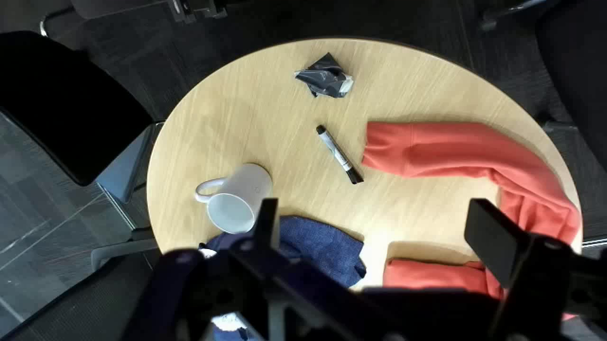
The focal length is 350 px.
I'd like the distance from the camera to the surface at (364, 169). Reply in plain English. It's about 0.654 metres away.
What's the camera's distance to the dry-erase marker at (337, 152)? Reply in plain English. It's 0.637 metres away.
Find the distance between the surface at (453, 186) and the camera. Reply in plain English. The surface at (453, 186) sits about 0.636 metres away.
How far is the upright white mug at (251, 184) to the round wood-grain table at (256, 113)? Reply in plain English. The distance is about 0.131 metres.
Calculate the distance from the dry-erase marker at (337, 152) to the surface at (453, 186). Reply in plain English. I'd say 0.220 metres.
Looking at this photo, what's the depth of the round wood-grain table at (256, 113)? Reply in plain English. Estimated at 0.642 metres.
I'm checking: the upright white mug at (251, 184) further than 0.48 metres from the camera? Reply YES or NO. YES
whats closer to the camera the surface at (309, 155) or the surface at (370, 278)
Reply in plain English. The surface at (309, 155) is nearer.
